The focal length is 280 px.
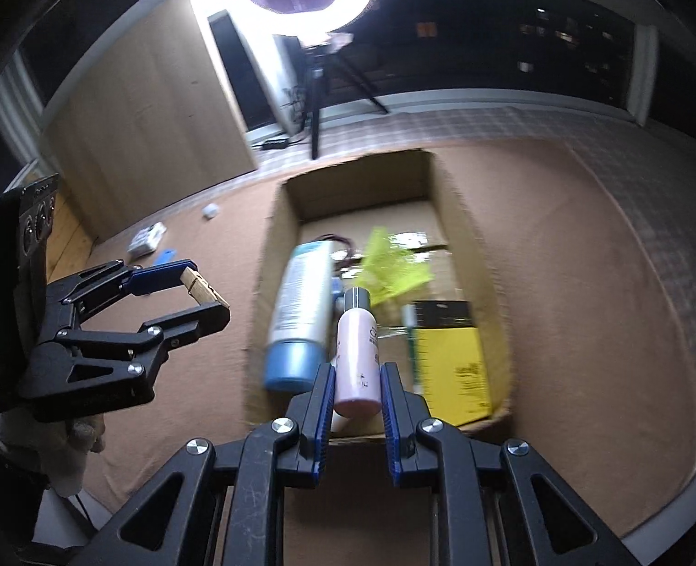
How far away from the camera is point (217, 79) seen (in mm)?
319

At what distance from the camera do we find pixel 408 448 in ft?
0.217

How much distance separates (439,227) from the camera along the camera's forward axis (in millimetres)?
258

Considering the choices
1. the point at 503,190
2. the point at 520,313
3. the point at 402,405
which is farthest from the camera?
the point at 503,190

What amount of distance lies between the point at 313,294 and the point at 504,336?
0.132 m

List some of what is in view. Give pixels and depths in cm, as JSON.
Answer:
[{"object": "pink bottle", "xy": [358, 352], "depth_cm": 11.5}, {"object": "blue-capped tube", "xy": [301, 302], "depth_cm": 20.1}]

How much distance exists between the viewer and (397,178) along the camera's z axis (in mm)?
273

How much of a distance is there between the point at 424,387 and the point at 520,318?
0.104m

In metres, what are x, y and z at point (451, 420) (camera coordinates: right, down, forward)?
(0.065, 0.086, 0.154)

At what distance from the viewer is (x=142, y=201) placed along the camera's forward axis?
468 millimetres

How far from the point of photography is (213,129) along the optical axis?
38.0 cm

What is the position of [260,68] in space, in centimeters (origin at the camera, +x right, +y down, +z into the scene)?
(-15.2, -37.0, 36.8)

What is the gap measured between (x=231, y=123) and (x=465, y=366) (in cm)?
46.0

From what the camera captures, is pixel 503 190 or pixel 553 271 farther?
pixel 503 190

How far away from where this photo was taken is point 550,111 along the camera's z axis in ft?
1.239

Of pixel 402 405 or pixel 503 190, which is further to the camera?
pixel 503 190

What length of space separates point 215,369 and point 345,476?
15.7cm

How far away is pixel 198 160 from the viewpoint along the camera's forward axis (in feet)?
1.374
